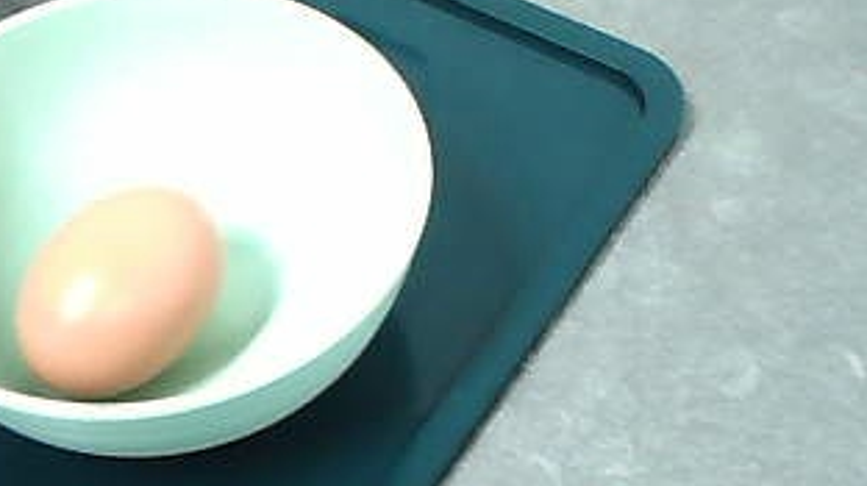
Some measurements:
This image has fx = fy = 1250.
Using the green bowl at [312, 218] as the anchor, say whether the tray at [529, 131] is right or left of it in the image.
right
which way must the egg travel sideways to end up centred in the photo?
right
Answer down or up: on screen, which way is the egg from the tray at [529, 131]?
down
